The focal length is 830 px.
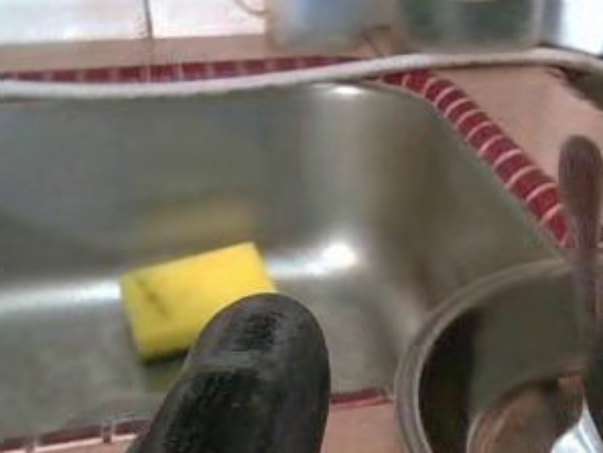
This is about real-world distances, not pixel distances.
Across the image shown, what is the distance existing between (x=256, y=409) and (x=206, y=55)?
0.500 m

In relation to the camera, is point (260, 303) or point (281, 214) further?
point (281, 214)

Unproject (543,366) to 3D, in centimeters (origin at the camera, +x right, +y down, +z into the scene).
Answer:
(7.0, 4.1, 23.0)

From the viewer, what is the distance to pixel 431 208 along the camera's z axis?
48.9 cm

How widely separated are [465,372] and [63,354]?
370 mm

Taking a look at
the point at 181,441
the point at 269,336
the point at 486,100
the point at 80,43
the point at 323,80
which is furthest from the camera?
the point at 80,43

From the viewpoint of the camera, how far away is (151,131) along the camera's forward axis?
52.7 cm

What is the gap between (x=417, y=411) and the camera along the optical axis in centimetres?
18.8

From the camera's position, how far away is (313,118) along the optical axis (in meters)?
0.534

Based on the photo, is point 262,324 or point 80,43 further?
point 80,43

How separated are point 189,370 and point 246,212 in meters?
0.479

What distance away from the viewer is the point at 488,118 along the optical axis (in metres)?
0.443

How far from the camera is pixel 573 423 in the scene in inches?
8.34

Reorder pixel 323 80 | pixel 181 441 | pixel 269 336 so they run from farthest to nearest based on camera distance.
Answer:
pixel 323 80 → pixel 269 336 → pixel 181 441

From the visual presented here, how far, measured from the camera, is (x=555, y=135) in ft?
1.376

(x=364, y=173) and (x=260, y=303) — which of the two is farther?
(x=364, y=173)

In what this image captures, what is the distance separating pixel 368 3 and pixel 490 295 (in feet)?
1.158

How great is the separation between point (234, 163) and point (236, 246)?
0.060 metres

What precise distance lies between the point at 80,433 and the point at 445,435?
0.103 m

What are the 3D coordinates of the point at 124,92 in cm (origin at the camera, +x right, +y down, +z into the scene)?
(-10.4, -8.0, 50.9)

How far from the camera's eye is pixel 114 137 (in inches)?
20.70

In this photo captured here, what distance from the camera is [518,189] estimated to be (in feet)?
1.238

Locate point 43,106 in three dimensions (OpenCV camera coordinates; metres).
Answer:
(-0.152, -0.071, 0.513)
